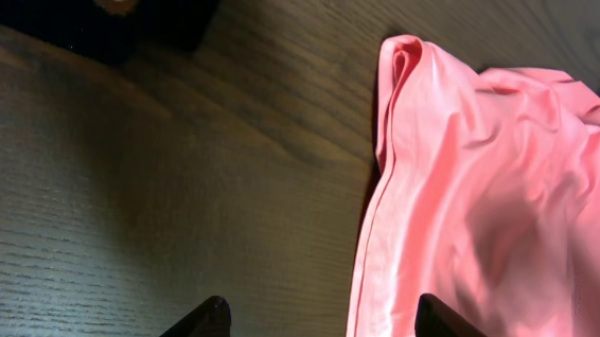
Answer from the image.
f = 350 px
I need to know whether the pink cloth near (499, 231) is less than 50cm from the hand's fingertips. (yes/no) yes
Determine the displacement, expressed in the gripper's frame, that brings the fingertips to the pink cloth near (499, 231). 17.0cm to the right, then 10.0cm down, then 19.6cm forward
